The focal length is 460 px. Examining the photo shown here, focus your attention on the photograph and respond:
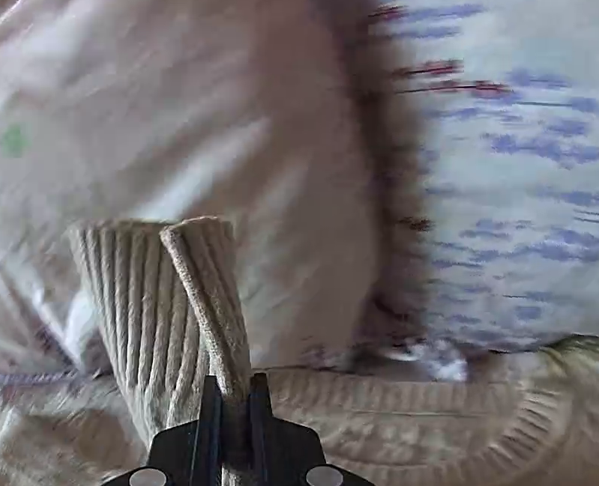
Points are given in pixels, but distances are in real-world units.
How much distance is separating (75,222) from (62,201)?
0.015 meters

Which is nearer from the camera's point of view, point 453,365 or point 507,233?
point 507,233

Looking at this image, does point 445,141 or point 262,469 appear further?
point 445,141

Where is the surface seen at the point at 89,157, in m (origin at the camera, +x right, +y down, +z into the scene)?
(-0.119, -0.051, 0.244)

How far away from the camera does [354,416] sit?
267 millimetres

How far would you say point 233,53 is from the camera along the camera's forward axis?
224 mm

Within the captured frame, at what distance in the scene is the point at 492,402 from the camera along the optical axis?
0.250 metres

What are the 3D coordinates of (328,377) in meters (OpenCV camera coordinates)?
(0.020, 0.084, 0.284)

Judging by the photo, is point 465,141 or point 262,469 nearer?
point 262,469

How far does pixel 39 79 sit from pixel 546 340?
351 mm

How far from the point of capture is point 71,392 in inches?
13.21

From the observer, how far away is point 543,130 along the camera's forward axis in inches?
8.05

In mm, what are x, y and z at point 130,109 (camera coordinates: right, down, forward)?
(-90, -74, 233)

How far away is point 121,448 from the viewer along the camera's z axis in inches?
10.61

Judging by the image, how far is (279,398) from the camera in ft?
0.936

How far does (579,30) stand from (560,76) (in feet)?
0.090

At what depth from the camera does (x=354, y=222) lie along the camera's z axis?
0.262m

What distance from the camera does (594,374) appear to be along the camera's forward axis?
244mm

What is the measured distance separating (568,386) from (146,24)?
32.3 centimetres

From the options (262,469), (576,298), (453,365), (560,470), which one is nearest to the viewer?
(262,469)

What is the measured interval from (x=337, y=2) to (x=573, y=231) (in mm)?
181

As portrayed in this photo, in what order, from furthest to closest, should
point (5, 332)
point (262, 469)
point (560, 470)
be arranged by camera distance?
point (5, 332)
point (560, 470)
point (262, 469)

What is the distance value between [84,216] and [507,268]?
9.82 inches
